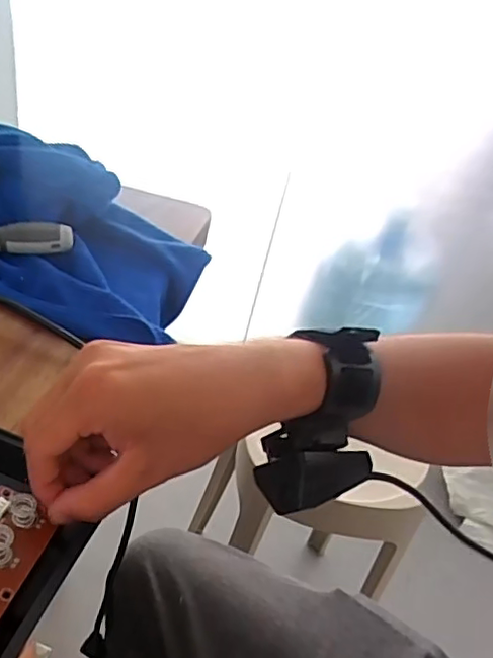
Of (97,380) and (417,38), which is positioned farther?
(417,38)

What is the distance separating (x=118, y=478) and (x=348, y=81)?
0.99m

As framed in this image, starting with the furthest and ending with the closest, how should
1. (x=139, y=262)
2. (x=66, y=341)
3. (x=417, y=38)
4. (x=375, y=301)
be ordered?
(x=375, y=301), (x=417, y=38), (x=139, y=262), (x=66, y=341)

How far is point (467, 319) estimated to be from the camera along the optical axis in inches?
62.80

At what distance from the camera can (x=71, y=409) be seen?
0.25m

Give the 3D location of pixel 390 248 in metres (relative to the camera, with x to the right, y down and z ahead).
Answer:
(0.285, -0.146, 1.455)

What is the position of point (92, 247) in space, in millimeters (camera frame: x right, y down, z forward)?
(-144, -68, 547)

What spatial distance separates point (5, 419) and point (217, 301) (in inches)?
48.95

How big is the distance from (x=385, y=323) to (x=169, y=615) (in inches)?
40.43

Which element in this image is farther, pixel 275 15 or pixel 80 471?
pixel 275 15

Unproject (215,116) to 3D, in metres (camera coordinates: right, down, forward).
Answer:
(-0.077, -0.356, 1.175)

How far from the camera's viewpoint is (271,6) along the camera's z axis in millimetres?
917

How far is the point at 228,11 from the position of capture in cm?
91.7

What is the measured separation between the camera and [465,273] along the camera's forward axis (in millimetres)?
1516

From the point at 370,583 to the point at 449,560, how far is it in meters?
0.57

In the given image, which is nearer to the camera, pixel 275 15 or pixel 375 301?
pixel 275 15

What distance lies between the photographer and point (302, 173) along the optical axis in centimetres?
134.3

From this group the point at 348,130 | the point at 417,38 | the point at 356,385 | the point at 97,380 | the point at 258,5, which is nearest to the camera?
the point at 97,380

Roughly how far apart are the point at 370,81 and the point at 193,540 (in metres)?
0.84

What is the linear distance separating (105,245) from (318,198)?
2.980 ft

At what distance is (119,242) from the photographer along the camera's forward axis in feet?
1.89

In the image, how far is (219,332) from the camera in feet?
5.49

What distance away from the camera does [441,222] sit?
143.5cm
